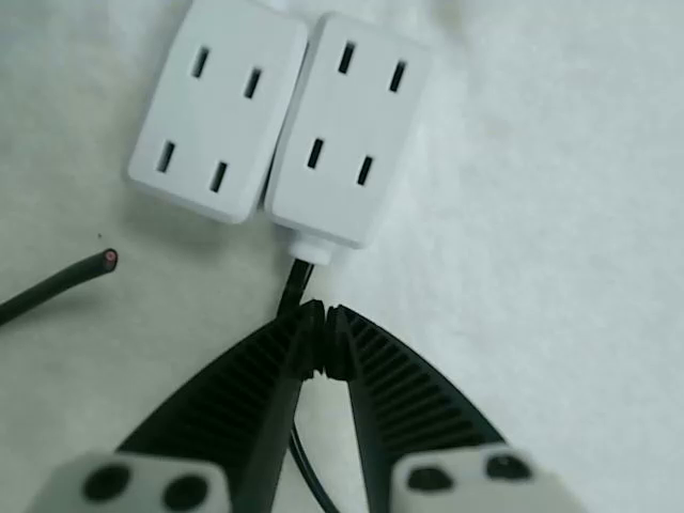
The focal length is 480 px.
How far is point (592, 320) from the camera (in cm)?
14.0
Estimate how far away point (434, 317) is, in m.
0.139
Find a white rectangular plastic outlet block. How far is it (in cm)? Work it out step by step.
Location: (203, 154)
Endpoints: (158, 83), (280, 127)
Size in the image = √((280 - 158)² + (127 - 83)²) = 130 px
Physical size ≈ 2.8 cm
Distance = focal length × physical size / size in the image = 480 × 2.8 / 130 = 10.3 cm
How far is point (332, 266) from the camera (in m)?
0.135
